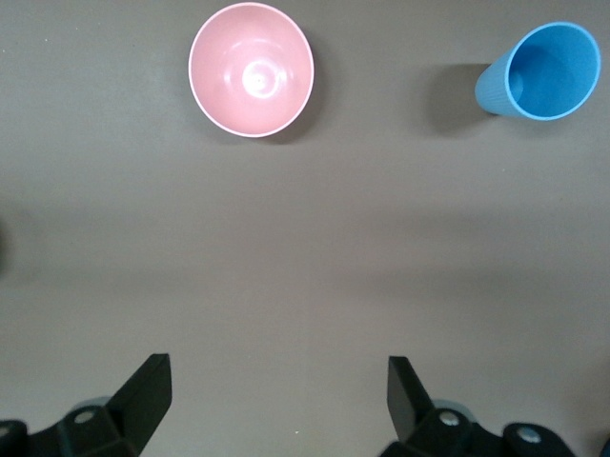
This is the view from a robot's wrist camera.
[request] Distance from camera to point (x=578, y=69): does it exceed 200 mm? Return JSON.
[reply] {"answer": true}
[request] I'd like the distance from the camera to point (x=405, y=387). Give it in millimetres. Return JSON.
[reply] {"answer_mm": 122}
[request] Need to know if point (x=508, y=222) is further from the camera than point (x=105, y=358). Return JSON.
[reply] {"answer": false}
